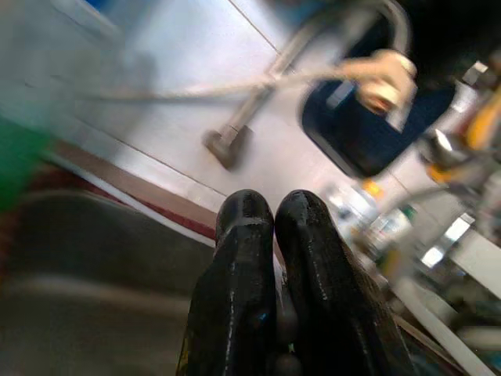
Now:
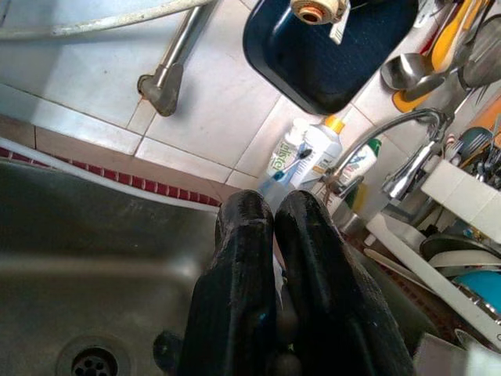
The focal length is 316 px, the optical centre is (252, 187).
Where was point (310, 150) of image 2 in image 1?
[349, 212]
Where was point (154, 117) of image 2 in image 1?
[215, 168]
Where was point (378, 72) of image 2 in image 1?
[415, 145]
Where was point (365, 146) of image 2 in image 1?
[400, 212]
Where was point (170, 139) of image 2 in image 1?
[222, 188]
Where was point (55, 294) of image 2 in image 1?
[105, 321]
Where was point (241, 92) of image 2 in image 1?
[290, 153]
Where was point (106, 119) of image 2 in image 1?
[172, 166]
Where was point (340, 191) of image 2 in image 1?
[372, 253]
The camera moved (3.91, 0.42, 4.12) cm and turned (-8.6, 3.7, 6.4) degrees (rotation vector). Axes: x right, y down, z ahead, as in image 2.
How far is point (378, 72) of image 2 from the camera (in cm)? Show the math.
Match in image 1: (415, 145)
Lens distortion: small
With the camera's turn undone = (415, 145) rotated by (8.6, -3.7, -6.4) degrees = (387, 80)
Shift in x = 387 - 378 = 9 px, too small to triangulate
Depth ≈ 66.5 cm
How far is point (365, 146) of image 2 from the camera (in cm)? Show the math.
Match in image 1: (400, 212)
Lens distortion: small
With the camera's turn undone = (400, 212) rotated by (8.6, -3.7, -6.4) degrees = (375, 149)
Shift in x = 375 - 365 = 10 px
Pixels from centre = 375 - 252 = 123 px
Depth = (focal length * move right - pixels from centre * move ahead) / shift = (316 * 3.91 - 123 * 4.12) / 10 = (1235.56 - 506.76) / 10 = 728.8 / 10 = 72.9 cm
